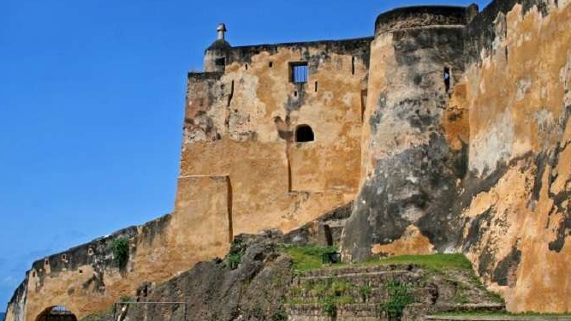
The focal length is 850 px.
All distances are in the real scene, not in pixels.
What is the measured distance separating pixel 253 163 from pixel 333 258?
20.9ft

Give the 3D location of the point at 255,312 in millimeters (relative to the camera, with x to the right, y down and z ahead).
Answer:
(-662, 3350, 18788)

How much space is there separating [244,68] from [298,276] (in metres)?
9.37

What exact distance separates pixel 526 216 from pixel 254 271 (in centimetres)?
718

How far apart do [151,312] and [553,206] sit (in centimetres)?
1201

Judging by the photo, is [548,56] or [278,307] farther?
[278,307]

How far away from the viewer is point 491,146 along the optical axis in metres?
17.4

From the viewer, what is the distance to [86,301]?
25.3 metres

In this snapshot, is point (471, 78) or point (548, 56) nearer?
point (548, 56)

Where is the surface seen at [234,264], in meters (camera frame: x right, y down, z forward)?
(-1.24, 2.55, 20.91)

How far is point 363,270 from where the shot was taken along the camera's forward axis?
16469 millimetres

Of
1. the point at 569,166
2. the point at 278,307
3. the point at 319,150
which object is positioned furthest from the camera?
the point at 319,150

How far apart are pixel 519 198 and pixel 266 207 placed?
10389mm

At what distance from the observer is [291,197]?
80.3 feet

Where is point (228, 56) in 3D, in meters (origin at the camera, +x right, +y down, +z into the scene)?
(-1.73, -3.18, 26.05)

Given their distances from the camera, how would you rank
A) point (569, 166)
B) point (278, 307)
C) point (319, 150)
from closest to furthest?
point (569, 166)
point (278, 307)
point (319, 150)

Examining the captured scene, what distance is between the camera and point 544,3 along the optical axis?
616 inches

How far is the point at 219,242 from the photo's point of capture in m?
24.6

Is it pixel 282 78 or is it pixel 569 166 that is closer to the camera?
pixel 569 166

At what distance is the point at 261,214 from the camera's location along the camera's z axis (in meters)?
24.6

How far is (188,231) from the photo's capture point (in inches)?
976

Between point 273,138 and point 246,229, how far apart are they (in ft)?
9.23

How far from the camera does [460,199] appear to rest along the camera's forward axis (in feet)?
59.4
